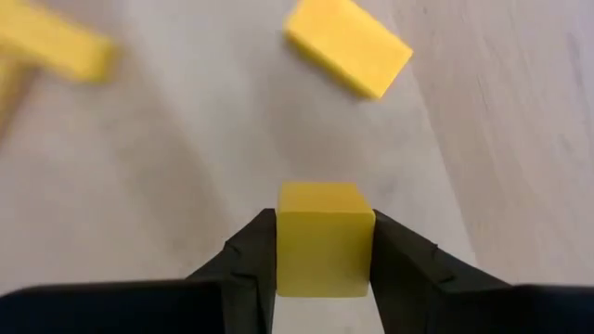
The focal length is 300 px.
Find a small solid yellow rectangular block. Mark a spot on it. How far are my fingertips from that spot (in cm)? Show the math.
Where the fingertips would meet: at (327, 219), depth ≈ 10.9 cm
Small solid yellow rectangular block: at (57, 44), depth ≈ 14.9 cm
Ahead = object depth - fingertip depth = 14.9 - 10.9 = 4.0 cm
Right of the fingertips ≈ -13.1 cm
Down from the fingertips ≈ -8.1 cm
Straight-line distance = √(ahead² + right² + down²) = √(4.0² + (-13.1)² + (-8.1)²) = 15.9 cm
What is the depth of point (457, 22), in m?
0.170
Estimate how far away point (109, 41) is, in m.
0.164
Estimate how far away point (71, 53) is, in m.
0.150
